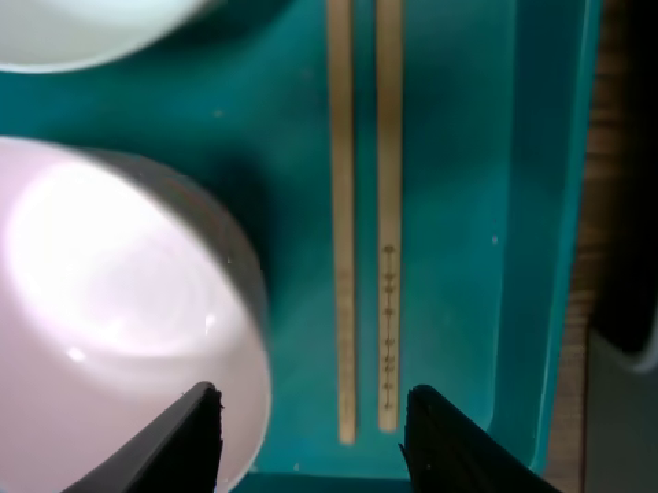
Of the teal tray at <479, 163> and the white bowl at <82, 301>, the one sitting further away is the white bowl.
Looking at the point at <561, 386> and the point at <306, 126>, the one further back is the point at <561, 386>.
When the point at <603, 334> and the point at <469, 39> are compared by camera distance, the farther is the point at <603, 334>.
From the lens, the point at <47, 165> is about 14 centimetres away.
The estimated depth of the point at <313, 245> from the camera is 15 centimetres.
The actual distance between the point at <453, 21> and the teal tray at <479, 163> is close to 4 centimetres.
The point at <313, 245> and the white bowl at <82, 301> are 9 centimetres apart.
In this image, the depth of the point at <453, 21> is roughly 12 centimetres.
